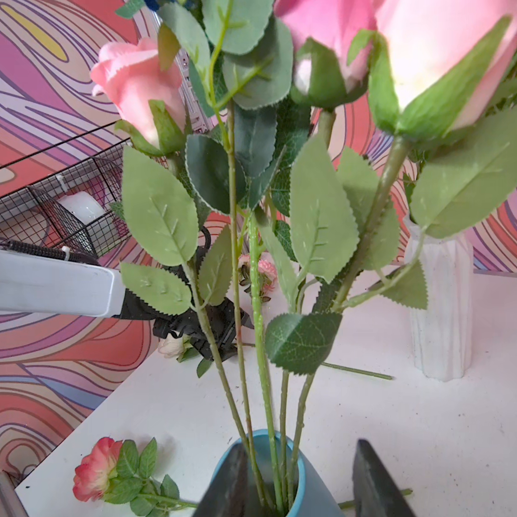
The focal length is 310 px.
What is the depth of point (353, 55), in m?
0.11
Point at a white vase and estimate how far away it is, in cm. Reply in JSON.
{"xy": [442, 325], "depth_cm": 41.9}
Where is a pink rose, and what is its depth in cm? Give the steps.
Position in the image: (96, 469)
Endpoints: (82, 460), (112, 477)
Apparent size = sqrt((112 - 82)^2 + (477 - 460)^2) = 34 px
Real size: about 5.0 cm
Depth = focal length * real size / apparent size = 310 * 5.0 / 34 = 45.6 cm
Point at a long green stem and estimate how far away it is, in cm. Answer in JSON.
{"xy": [401, 146], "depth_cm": 11.6}
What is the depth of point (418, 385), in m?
0.48
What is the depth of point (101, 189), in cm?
62.5
